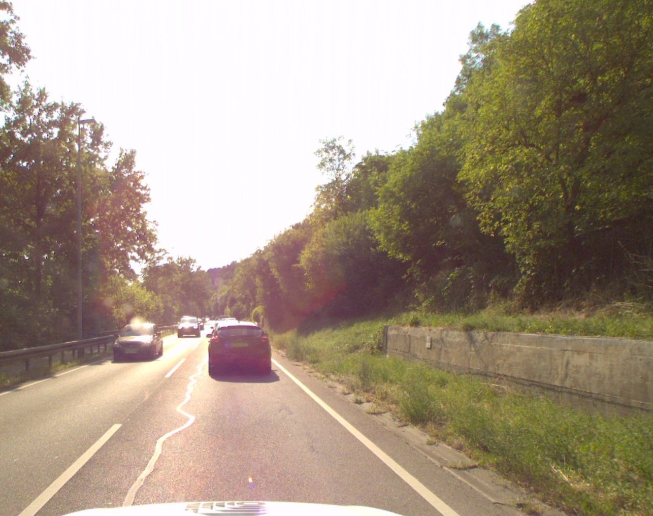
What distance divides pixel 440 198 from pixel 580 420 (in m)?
12.2

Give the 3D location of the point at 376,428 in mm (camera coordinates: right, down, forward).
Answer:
(638, 2298, 6786)

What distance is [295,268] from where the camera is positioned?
32.7 meters

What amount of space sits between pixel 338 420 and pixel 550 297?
22.7 ft

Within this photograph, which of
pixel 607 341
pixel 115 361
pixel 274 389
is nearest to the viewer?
pixel 607 341

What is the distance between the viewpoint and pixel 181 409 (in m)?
7.87

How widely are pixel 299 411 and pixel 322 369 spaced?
5877 mm

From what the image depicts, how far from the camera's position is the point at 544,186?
1240cm

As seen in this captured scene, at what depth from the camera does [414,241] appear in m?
19.3

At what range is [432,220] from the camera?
751 inches

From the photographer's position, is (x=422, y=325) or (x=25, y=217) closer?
(x=422, y=325)

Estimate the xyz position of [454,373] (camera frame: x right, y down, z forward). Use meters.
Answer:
(2.43, 2.29, 10.38)

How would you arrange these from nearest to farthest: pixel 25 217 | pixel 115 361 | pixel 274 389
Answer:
pixel 274 389
pixel 115 361
pixel 25 217

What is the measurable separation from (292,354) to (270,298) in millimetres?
27073

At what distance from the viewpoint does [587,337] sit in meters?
7.27

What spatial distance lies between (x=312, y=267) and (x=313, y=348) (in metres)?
10.1

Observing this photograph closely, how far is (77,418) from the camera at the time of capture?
6832mm

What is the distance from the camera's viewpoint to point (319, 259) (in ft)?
94.1

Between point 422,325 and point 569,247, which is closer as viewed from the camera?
point 569,247

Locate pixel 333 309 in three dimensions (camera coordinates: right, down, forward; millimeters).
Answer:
(232, 3116, 30878)

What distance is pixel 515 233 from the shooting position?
1339 centimetres

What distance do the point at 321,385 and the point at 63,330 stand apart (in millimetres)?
20669

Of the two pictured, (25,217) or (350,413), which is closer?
(350,413)
